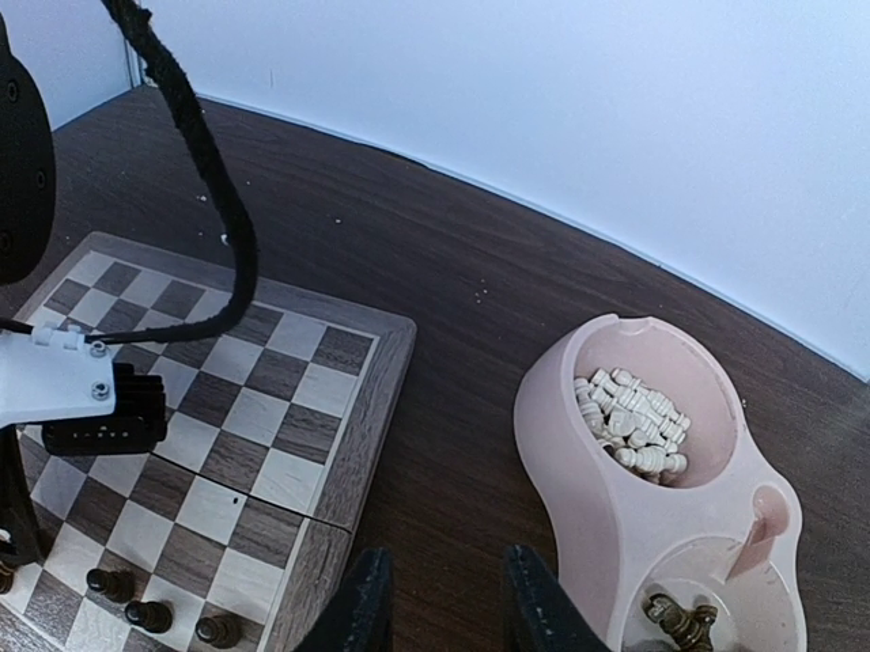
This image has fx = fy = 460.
sideways + vertical offset from gripper axis to the small dark brown turned pawn @ (222, 630)
left: 98mm / down: 98mm

Can you tell me the distance from the gripper's fingers to the pink double bowl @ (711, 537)?
190mm

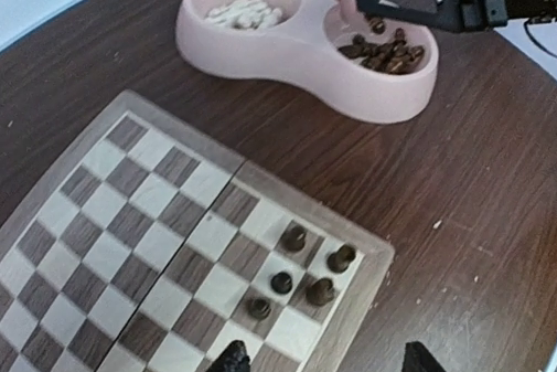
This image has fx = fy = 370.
sideways + vertical offset from gripper axis to the pink bowl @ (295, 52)
left: 32mm / up: 44mm

Can you tell me the distance from the gripper's fingers to the board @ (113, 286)?
210mm

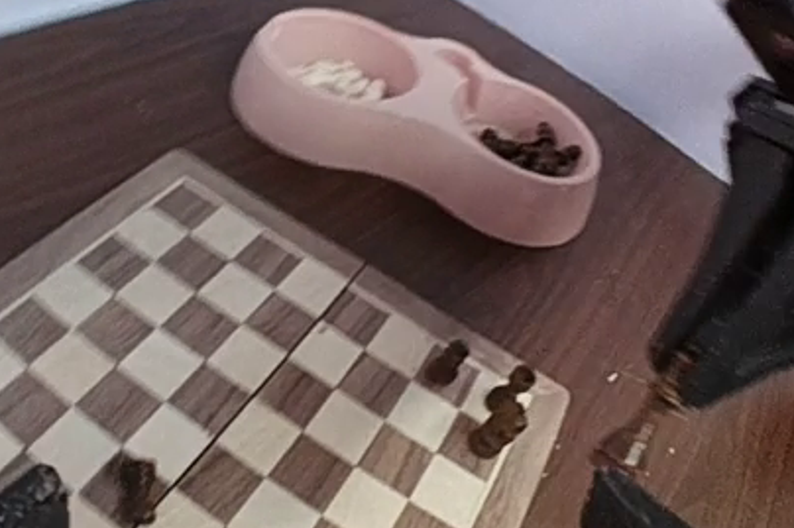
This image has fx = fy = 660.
Can you tell me the distance from the gripper's fingers to the board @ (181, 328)?
240mm

